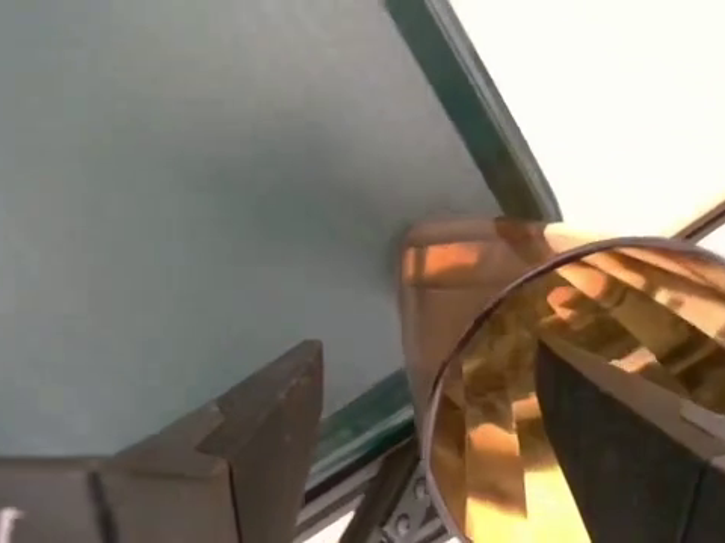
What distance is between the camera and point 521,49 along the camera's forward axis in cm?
24.0

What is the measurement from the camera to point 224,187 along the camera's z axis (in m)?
0.242

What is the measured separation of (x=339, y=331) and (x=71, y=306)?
136mm

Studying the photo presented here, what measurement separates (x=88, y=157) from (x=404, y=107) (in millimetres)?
152

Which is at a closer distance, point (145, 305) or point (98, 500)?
point (98, 500)

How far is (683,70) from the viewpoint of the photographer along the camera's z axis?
24.8cm

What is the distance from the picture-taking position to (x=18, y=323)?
250 millimetres

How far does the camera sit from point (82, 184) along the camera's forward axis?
0.236 metres

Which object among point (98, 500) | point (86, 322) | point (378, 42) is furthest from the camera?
point (86, 322)

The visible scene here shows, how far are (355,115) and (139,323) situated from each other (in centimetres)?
15.3

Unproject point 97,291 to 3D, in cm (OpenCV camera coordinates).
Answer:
(-13.3, 1.0, 24.9)

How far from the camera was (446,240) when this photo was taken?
237 mm

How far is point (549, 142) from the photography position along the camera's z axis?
0.252 meters

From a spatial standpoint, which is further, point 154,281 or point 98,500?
point 154,281

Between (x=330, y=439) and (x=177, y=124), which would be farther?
(x=330, y=439)

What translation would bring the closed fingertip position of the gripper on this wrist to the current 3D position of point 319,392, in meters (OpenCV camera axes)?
(-0.023, 0.006, -0.007)

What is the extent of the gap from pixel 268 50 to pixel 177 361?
16.3 cm

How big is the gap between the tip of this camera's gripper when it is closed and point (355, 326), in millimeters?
157

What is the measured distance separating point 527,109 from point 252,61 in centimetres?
13.7

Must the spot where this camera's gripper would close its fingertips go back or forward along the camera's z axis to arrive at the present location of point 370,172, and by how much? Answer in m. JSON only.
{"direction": "forward", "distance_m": 0.137}

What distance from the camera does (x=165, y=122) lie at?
232mm

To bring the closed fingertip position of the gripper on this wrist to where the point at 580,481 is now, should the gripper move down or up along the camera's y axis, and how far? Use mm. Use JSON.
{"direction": "down", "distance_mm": 18}

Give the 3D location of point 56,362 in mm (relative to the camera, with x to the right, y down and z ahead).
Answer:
(-158, 47, 257)

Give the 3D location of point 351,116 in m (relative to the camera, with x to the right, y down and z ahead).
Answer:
(-0.005, -0.075, 0.238)

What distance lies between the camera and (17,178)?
23.3cm

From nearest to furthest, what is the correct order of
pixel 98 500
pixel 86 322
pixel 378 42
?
pixel 98 500, pixel 378 42, pixel 86 322

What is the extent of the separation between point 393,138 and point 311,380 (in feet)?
0.575
